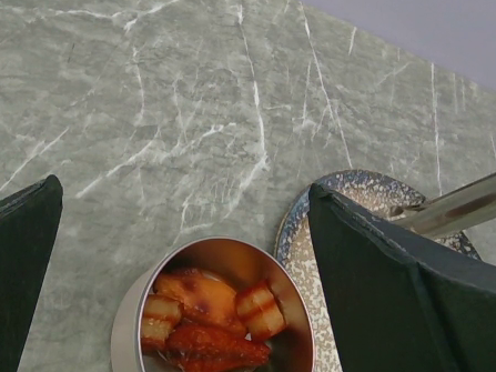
<question>If the chunk near (205, 297) marks the destination, how far should the food near (257, 308) travel left/right, up/down and forward/back as the camera sees it?
A: 3 cm left, 0 cm up, 1 cm forward
B: 3 cm right, 0 cm up, 1 cm forward</question>
<answer>A</answer>
<question>Toward the food: must the plate near (373, 191) shift left or right in the frame?
A: right
B: left</question>
<answer>B</answer>
<question>does moving the food to the plate near (373, 191) mean bringing it closer to the camera or farther from the camera?
A: closer
B: farther</question>
<answer>B</answer>
